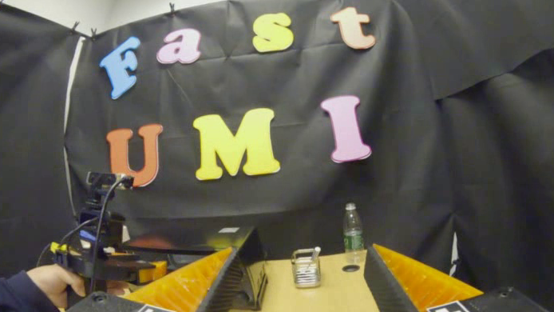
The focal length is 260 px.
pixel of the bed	bed not found
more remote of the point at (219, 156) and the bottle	the point at (219, 156)
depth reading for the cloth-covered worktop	not visible
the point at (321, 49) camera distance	1.063 m
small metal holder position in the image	(306, 268)
